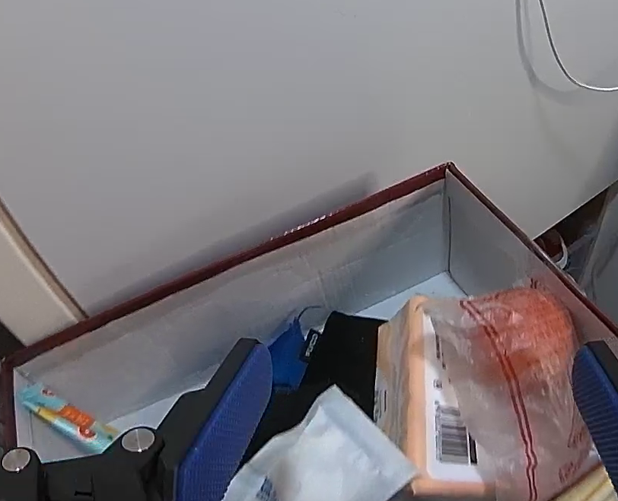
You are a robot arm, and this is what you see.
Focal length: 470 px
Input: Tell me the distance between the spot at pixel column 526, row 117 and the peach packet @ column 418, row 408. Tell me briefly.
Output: Estimated: 0.272 metres.
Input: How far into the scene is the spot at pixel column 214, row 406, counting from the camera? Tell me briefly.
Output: About 0.091 metres.
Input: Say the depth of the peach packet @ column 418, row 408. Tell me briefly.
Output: Close to 0.192 metres.
